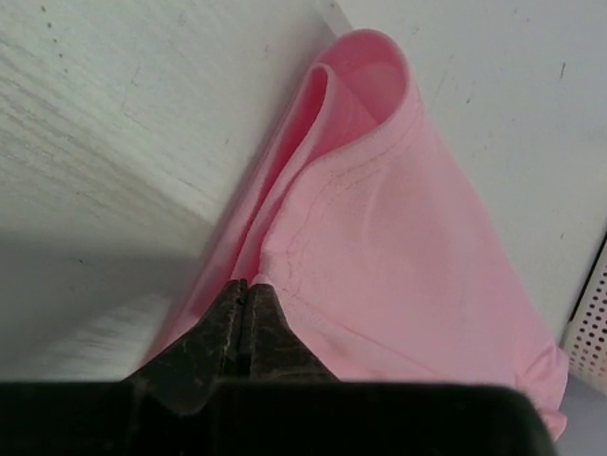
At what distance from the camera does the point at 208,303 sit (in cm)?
15.6

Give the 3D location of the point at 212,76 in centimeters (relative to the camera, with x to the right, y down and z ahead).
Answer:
(-2.3, -3.9, 13.6)

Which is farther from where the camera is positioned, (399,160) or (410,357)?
(410,357)

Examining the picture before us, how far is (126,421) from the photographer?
3.8 cm

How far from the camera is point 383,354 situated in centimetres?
24.8

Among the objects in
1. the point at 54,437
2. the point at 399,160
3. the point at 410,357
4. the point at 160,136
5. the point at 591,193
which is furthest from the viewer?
the point at 591,193

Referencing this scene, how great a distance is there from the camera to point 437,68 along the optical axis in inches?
8.98

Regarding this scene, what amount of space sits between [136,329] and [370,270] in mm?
107

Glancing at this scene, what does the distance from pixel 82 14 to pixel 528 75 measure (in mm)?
277

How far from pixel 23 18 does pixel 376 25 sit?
12.2 cm

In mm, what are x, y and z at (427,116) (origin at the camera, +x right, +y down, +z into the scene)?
(51, -47, 227)

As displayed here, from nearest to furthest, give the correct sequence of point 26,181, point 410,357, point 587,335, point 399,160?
point 26,181 → point 399,160 → point 410,357 → point 587,335

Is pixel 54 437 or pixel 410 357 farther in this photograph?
pixel 410 357

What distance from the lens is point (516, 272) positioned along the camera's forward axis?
0.424m

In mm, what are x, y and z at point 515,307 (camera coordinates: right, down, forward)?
(157, 59, 404)

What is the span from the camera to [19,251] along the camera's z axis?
10.9cm

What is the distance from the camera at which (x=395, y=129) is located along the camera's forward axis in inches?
7.46

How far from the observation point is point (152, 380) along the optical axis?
0.257 feet

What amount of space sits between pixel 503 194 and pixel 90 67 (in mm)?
291

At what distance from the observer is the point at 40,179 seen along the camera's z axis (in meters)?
0.108

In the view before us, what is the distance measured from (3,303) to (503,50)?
10.10 inches

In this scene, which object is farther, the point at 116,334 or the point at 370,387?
the point at 116,334

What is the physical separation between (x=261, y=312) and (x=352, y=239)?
0.301 ft
